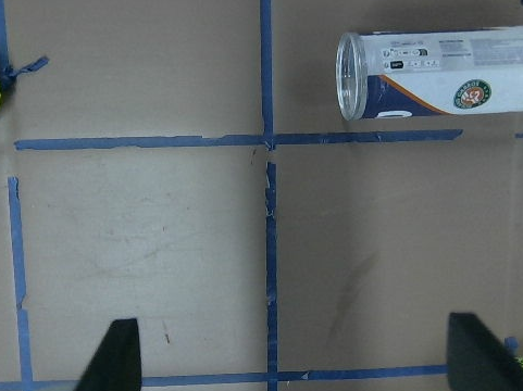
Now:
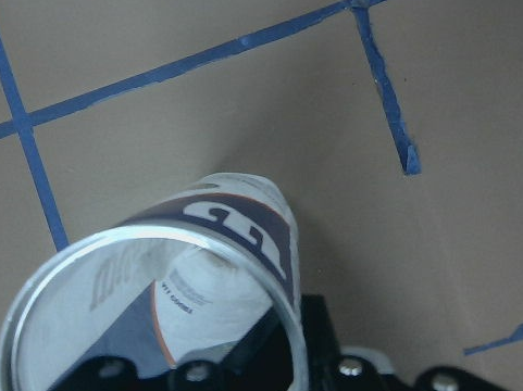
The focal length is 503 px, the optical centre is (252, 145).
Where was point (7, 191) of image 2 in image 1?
out of view
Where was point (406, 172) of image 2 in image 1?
[522, 2]
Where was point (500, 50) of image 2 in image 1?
out of view
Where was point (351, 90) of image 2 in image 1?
out of view
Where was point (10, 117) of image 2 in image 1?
out of view
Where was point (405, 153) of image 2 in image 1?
out of view
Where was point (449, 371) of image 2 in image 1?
on the gripper
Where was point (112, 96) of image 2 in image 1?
out of view
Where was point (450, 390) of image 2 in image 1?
on the gripper
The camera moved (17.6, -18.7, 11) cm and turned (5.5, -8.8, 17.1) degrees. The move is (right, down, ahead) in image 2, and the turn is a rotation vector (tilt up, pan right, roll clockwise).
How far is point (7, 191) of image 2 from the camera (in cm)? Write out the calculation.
Match in image 1: out of view, so can't triangulate
Depth: about 35.7 cm
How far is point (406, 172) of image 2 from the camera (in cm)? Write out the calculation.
Match in image 1: (522, 2)
Lens distortion: small
Corrected for the turn = (522, 2) rotated by (-5.5, 8.8, -17.1) degrees = (567, -47)
Parallax in y = -47 - 172 = -219 px
Pixels from centre = -47 - 145 = -192 px
Depth = (focal length * move down - pixels from centre * move ahead) / parallax = (503 * (-18.7) - (-192) * 11) / (-219) = (-9406.1 - (-2112)) / (-219) = -7294.1 / (-219) = 33.3 cm
